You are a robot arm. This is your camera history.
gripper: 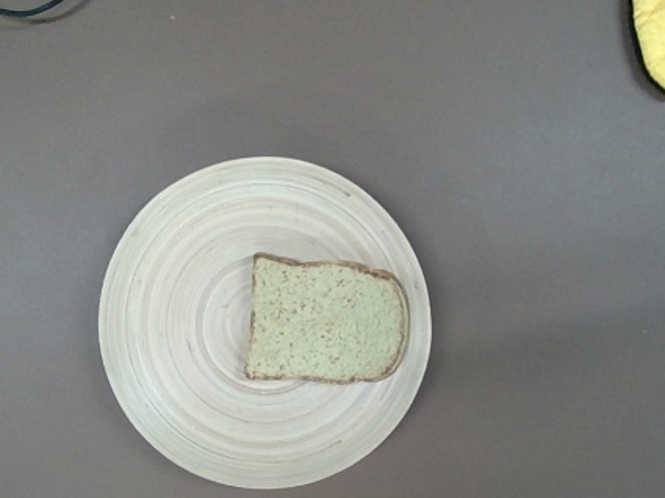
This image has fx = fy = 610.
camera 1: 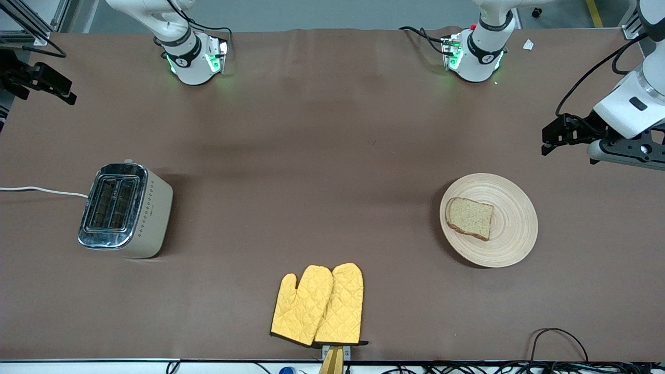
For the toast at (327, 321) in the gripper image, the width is 14.5 centimetres.
